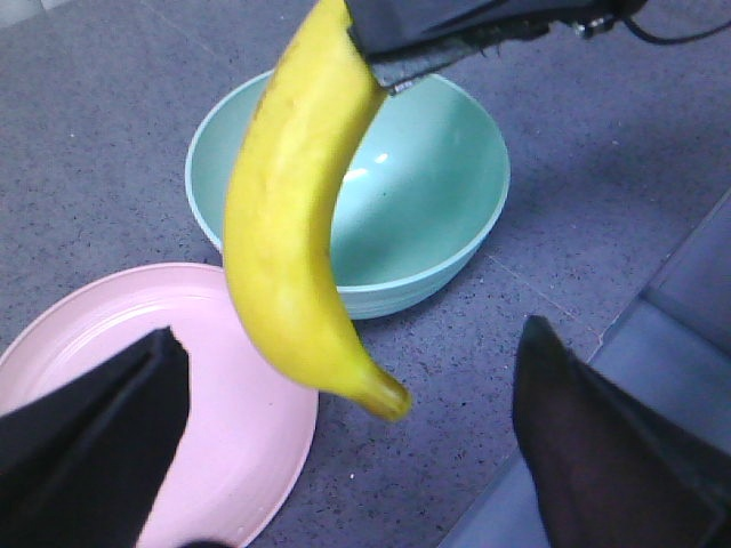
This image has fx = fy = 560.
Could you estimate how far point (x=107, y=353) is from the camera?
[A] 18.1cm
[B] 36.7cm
B

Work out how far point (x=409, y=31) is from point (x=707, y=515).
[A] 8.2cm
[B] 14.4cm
B

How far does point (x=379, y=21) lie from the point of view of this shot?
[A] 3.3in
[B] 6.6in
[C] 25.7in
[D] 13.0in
B

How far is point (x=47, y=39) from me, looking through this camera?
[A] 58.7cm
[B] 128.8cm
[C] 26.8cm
A

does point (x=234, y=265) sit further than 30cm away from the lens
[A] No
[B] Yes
A

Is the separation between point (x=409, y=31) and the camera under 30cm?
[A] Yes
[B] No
A

